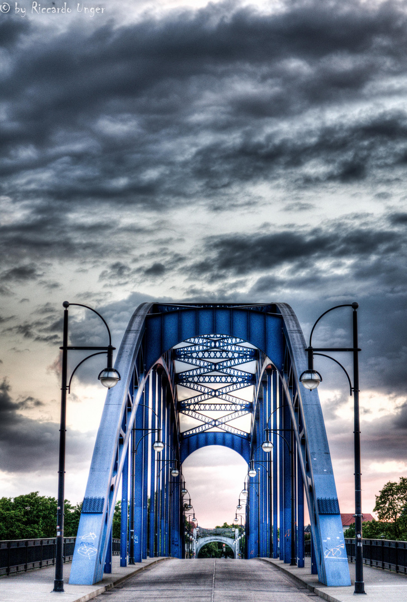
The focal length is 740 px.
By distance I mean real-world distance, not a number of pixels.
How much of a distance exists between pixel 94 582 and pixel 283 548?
61.8 ft

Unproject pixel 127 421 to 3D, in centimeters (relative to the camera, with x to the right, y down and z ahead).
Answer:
(-270, 433, 2653)

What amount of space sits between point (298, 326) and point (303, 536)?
8851mm

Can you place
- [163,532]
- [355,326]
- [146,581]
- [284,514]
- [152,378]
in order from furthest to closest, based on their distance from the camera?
[163,532] → [152,378] → [284,514] → [146,581] → [355,326]

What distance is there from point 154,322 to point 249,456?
43.5m

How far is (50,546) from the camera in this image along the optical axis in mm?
27844

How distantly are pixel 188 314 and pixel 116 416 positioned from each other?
879cm

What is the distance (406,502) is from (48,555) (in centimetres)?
4667

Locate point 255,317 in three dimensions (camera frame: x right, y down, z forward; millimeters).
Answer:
(2195, 720, 31592)

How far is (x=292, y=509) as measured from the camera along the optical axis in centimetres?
3082

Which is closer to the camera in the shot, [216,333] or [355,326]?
[355,326]

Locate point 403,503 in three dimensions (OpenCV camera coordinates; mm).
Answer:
(18113, 18273, 66977)

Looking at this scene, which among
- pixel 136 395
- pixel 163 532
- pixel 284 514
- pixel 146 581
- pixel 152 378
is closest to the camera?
pixel 146 581

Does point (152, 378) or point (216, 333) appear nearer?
point (216, 333)

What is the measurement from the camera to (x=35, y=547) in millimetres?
25578

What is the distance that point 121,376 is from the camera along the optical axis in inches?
1027

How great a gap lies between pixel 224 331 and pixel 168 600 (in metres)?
15.9

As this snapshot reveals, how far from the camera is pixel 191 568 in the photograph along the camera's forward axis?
32.1 metres

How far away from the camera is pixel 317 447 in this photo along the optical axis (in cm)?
2325

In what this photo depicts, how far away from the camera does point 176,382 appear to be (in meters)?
56.8

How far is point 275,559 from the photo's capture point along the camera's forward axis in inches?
1720

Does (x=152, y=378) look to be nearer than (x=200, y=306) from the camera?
No

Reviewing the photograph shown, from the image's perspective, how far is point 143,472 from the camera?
36.7m
